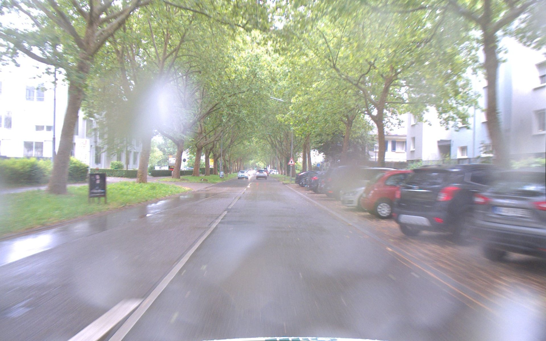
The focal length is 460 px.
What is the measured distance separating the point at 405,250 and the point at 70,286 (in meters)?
5.96

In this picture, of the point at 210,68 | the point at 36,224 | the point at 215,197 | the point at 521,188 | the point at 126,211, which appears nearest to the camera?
the point at 521,188

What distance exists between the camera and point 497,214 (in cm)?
711

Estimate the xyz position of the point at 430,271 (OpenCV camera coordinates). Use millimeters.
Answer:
(2450, 1574, 7325)

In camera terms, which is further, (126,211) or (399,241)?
(126,211)

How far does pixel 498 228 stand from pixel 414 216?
2.97 meters

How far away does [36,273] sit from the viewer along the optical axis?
7219 millimetres

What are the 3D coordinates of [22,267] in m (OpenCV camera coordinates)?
(-4.22, 1.59, 7.62)

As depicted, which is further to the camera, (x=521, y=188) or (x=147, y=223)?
(x=147, y=223)

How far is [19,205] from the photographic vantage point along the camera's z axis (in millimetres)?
16651

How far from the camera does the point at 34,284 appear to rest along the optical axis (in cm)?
650

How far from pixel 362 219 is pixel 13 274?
10484 millimetres

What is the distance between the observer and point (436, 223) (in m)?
9.49

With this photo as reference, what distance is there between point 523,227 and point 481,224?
0.61m

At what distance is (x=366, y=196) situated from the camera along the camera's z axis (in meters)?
15.4

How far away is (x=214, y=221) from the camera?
14.4m

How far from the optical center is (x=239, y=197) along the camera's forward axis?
89.2 feet

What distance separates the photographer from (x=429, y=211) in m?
9.76

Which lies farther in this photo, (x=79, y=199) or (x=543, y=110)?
(x=543, y=110)

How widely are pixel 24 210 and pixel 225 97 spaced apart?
29.9 m

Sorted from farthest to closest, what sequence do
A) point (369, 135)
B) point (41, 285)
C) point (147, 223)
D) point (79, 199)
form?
1. point (369, 135)
2. point (79, 199)
3. point (147, 223)
4. point (41, 285)

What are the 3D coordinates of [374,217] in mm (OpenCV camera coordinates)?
(3260, 1608, 15441)

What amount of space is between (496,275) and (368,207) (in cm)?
823
